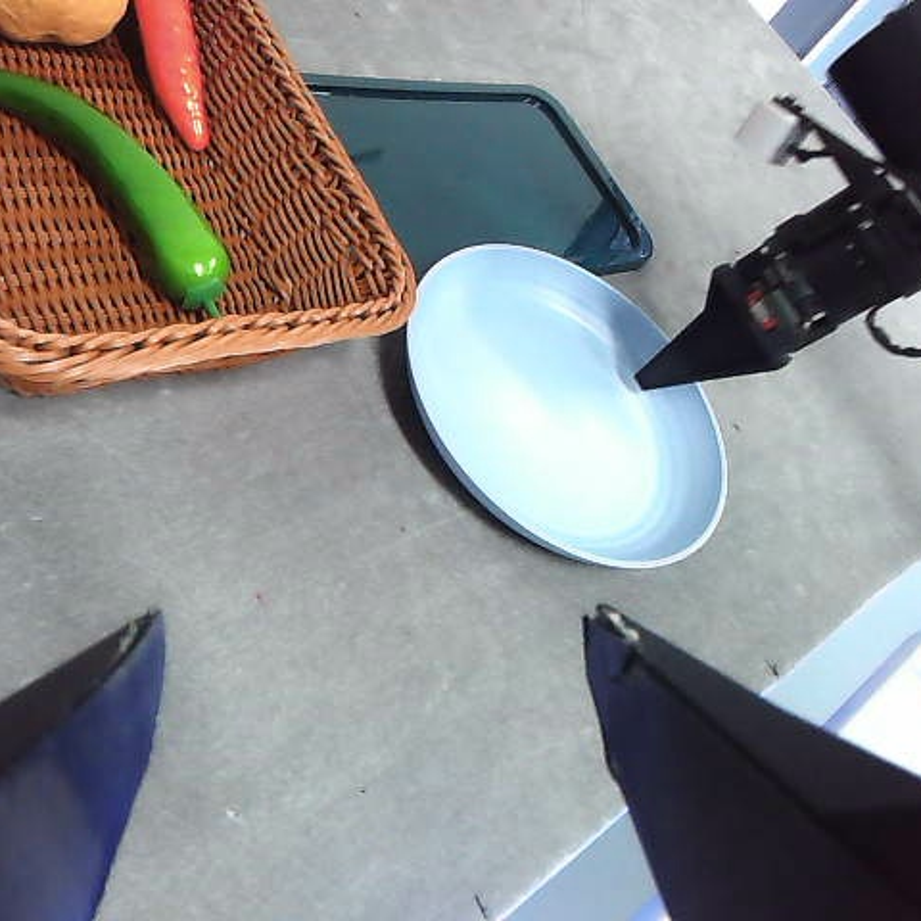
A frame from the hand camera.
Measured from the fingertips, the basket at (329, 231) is 30 cm away.
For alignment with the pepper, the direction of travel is left.
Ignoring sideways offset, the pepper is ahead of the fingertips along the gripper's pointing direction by 28 cm.
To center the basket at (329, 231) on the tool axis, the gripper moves 2 cm left and 3 cm up.
